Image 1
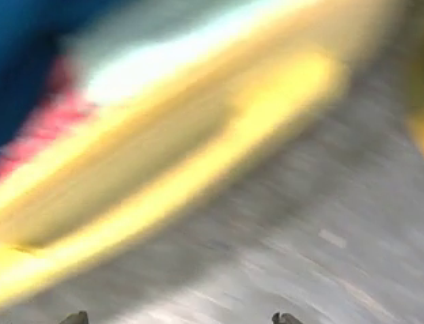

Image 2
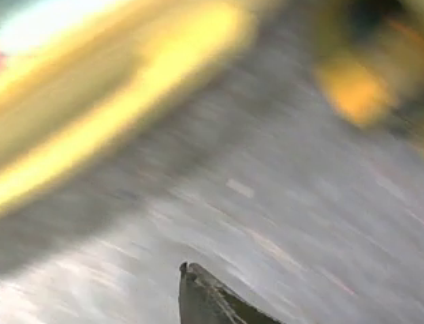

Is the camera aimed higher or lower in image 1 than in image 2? Higher.
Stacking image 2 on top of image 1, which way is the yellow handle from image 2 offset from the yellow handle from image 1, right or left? Left.
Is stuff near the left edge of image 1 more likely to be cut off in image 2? Yes.
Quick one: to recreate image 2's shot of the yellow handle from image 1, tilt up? No.
